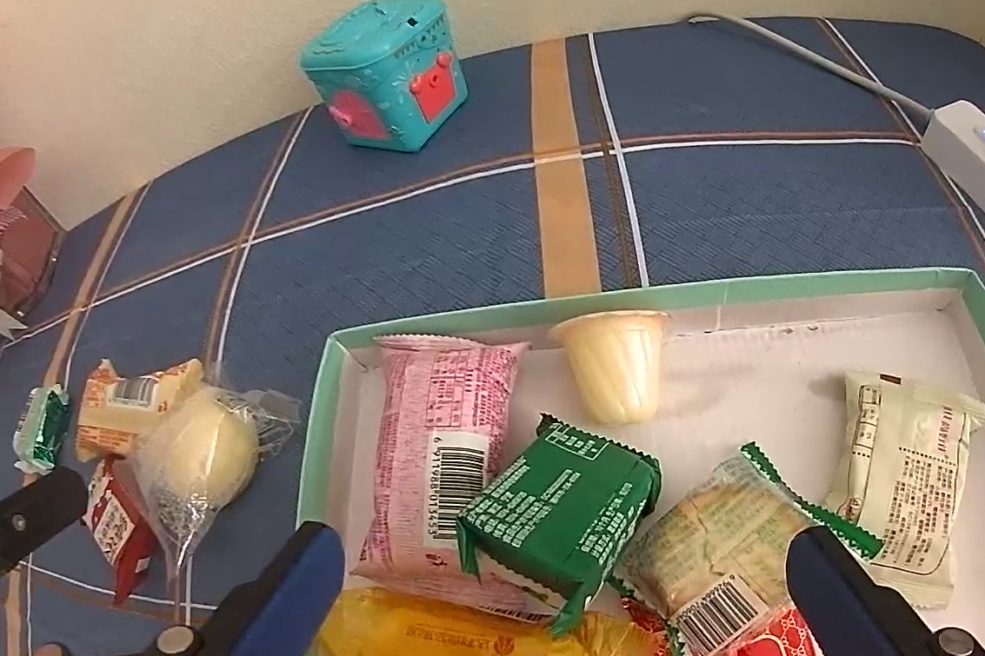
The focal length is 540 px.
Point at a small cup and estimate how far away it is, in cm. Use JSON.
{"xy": [616, 347], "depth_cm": 18.8}
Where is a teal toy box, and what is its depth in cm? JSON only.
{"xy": [384, 69], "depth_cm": 25.4}
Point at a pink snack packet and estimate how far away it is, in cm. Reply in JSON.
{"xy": [442, 434], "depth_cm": 17.7}
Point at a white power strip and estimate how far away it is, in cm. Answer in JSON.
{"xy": [968, 148], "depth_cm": 21.8}
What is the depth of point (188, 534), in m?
0.181
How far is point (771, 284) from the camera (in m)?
0.198
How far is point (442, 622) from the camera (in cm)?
13.9
